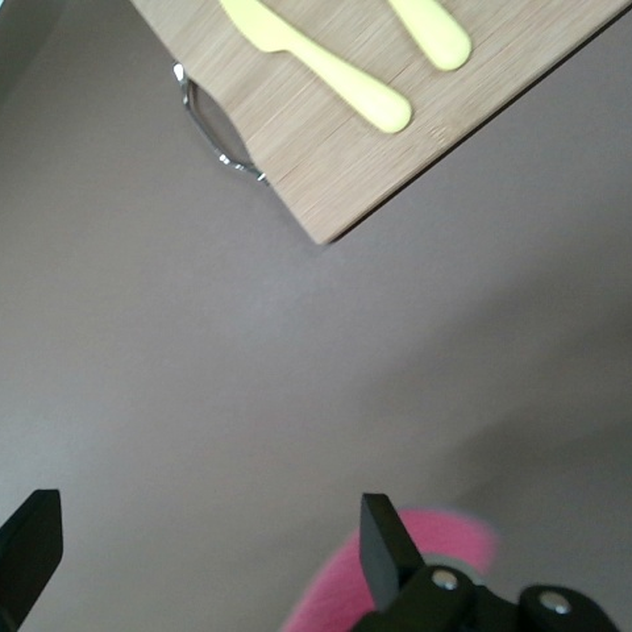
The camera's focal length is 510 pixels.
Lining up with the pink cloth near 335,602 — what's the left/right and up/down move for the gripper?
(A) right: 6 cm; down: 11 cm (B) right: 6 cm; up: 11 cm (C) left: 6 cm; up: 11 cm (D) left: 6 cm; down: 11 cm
(A) right: 6 cm; down: 11 cm

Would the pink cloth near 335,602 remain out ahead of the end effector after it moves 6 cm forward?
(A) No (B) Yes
(B) Yes

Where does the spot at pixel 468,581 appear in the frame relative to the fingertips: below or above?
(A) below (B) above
(A) below

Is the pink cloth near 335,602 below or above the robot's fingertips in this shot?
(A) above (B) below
(B) below

